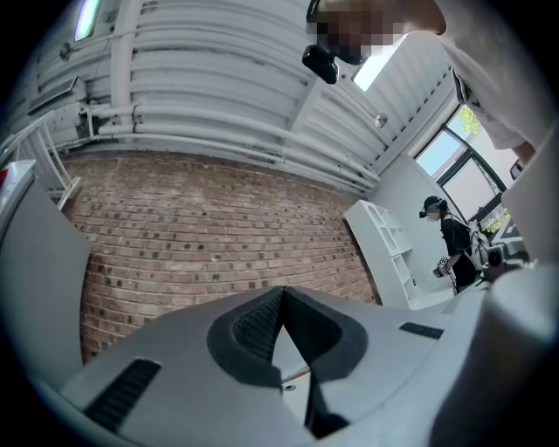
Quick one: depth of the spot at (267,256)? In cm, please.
Approximately 84.5 cm
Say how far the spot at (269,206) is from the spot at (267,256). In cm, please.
Approximately 44.2 cm
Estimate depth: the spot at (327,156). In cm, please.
Approximately 159.4 cm
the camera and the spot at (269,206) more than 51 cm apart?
Yep
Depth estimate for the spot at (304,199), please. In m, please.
Approximately 1.376 m
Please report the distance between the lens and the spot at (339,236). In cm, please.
Approximately 128.7 cm
